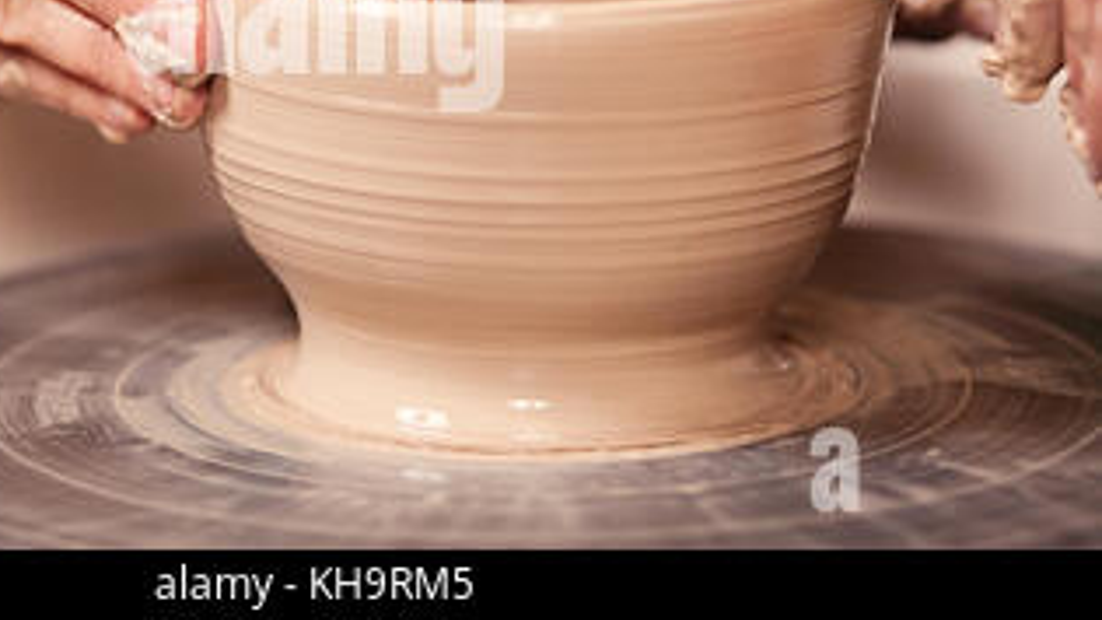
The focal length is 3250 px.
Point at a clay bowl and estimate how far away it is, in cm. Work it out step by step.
Location: (564, 183)
Edge pixels: (243, 373), (886, 36)
Size in the image = √((886 - 243)² + (373 - 36)²) = 726 px
True size ≈ 15.5 cm
Depth = focal length × true size / size in the image = 3250 × 15.5 / 726 = 69.4 cm
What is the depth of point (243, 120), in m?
0.71
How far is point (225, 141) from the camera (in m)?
0.72
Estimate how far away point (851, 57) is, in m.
0.70
